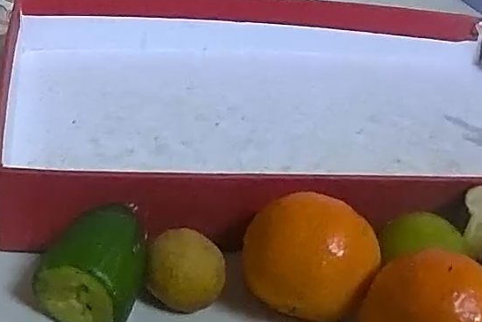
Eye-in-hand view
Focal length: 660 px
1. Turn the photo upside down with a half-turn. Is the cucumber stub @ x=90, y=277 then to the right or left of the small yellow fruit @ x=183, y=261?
right
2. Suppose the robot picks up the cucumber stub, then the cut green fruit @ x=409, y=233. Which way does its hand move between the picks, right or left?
right
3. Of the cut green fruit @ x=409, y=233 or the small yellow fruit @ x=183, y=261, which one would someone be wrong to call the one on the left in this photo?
the cut green fruit
